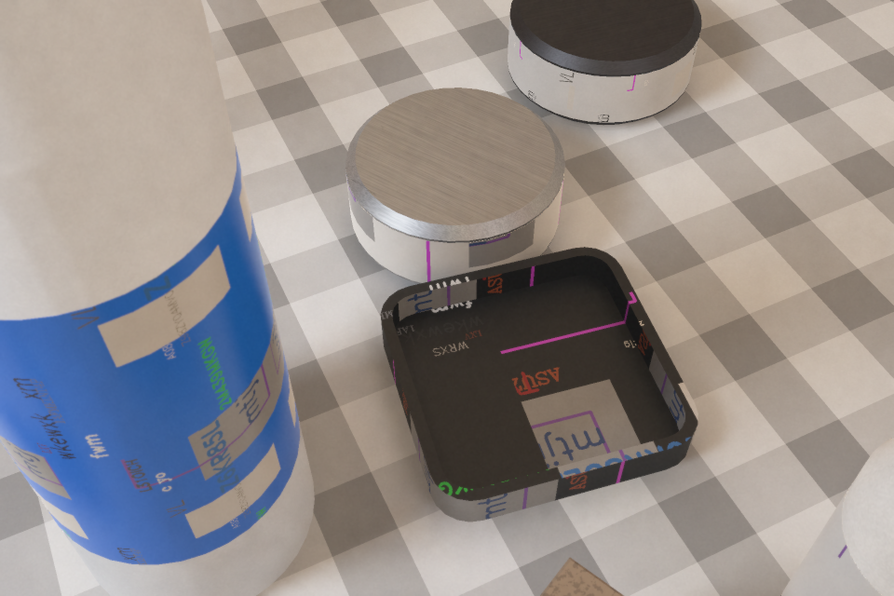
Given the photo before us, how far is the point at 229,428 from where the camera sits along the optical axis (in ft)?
0.802

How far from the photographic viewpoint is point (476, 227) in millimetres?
360

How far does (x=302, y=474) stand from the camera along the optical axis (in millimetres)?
304

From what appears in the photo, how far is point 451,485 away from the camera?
0.317 meters

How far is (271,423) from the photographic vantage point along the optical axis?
26.4 cm

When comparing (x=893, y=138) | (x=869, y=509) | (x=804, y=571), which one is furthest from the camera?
(x=893, y=138)

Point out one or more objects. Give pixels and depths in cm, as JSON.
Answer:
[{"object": "can", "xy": [453, 183], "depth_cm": 37.3}]

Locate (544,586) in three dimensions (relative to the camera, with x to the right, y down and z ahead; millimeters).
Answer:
(30, 90, 311)

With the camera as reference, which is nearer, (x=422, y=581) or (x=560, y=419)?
(x=422, y=581)

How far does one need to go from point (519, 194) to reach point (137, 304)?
0.650 ft

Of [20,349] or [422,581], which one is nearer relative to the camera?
[20,349]

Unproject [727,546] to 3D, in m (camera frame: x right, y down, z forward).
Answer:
(0.090, 0.079, 0.319)

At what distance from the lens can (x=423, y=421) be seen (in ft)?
1.088

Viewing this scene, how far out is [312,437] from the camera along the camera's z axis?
1.132ft

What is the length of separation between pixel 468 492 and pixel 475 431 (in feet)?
0.103

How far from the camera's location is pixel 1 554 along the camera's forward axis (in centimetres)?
31.9

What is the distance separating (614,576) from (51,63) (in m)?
0.229

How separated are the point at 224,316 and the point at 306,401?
0.138 m
